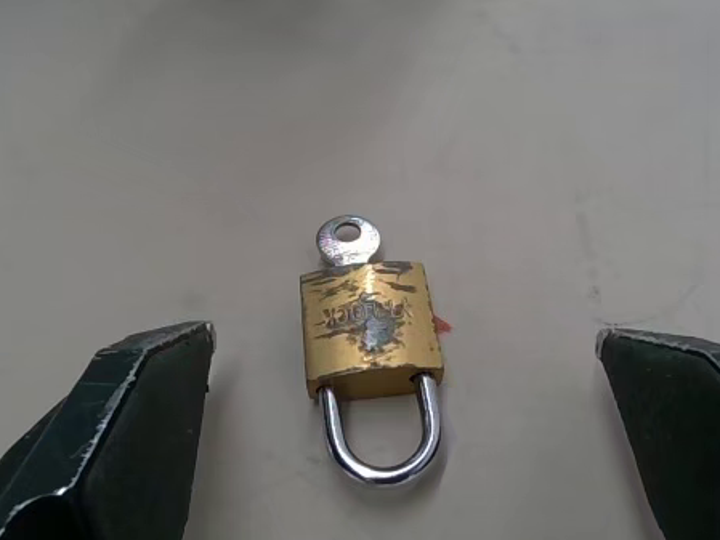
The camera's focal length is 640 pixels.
1. depth from camera for pixel (105, 455)
0.062 metres
2. What's the depth of pixel (351, 388) in this frame?
0.107 metres
3. Need depth of pixel (526, 2) from the camera.
0.182 metres
4. How far is it from pixel (286, 220) over to pixel (132, 342)?
0.058 metres
5. Tell me how far into the scene pixel (132, 342) sits, measured from the camera.
0.083 metres
6. What's the depth of pixel (544, 12) in this frame?
0.179 metres
7. Depth comparison between pixel (286, 220) and pixel (356, 430): which is farther?
pixel (286, 220)
